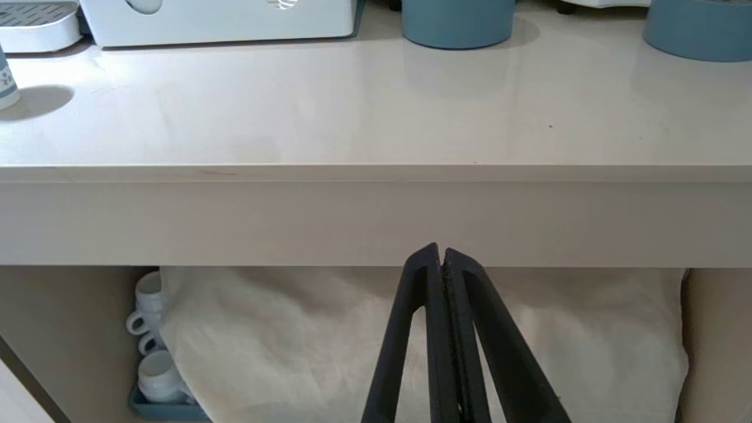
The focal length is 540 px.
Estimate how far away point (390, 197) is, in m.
0.404
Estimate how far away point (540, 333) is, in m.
0.651
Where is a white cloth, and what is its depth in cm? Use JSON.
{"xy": [271, 328], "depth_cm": 70.9}
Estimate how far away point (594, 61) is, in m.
0.513
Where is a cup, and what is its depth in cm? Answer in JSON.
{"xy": [165, 390], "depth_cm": 76.9}
